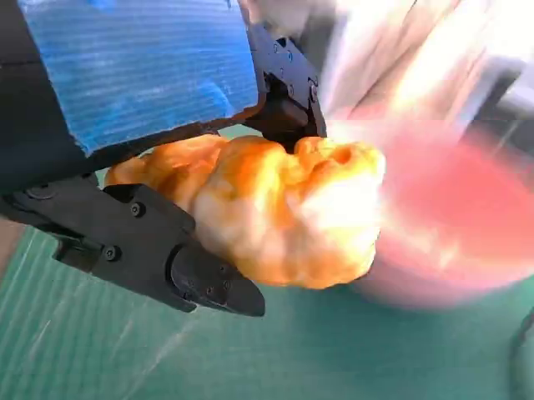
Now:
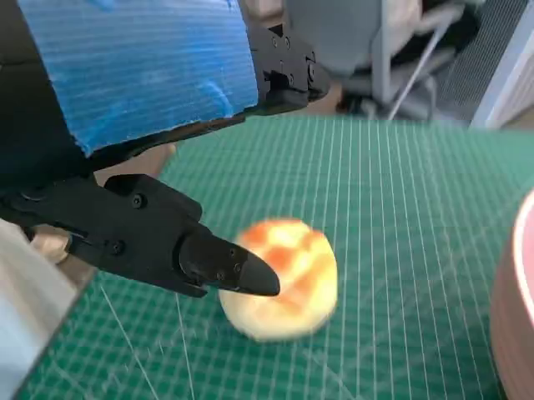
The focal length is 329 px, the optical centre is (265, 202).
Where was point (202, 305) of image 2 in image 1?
hidden
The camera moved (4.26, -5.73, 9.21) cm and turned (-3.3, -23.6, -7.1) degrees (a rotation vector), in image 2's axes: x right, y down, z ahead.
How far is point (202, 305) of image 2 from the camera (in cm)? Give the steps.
Match in image 1: hidden, so can't triangulate
Estimated depth ≈ 20.1 cm
